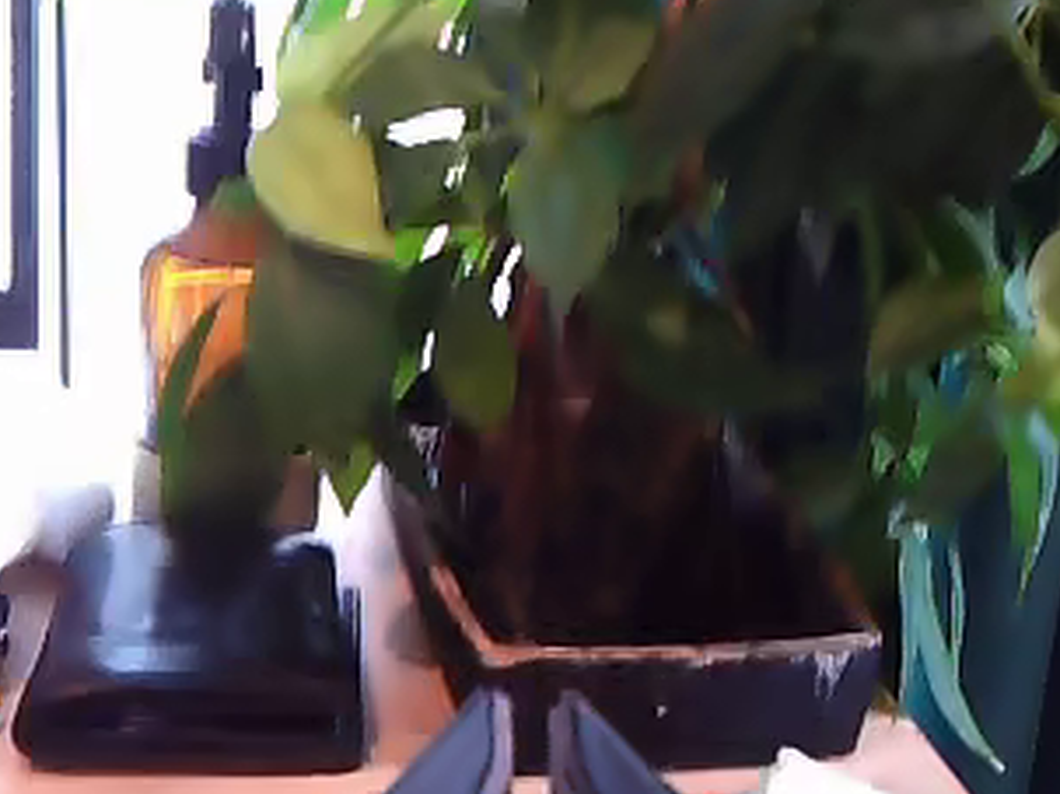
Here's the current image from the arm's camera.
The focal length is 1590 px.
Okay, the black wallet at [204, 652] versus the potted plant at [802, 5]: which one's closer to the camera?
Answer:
the potted plant
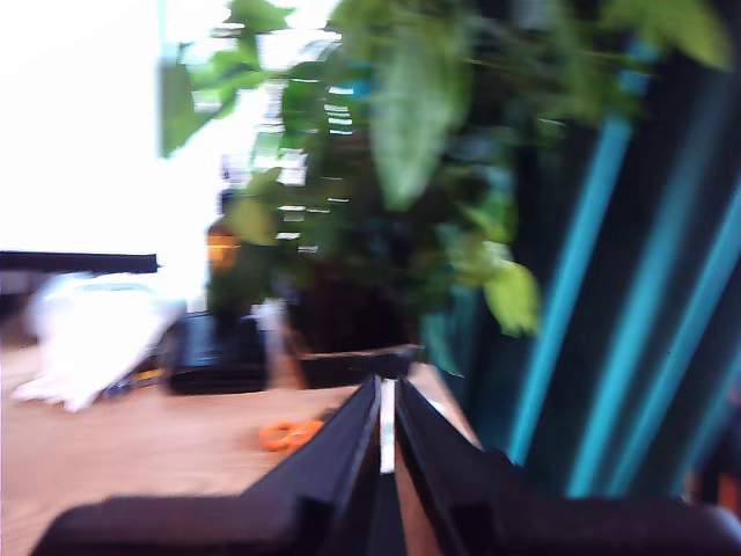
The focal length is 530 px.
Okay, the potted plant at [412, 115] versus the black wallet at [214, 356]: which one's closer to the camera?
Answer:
the potted plant
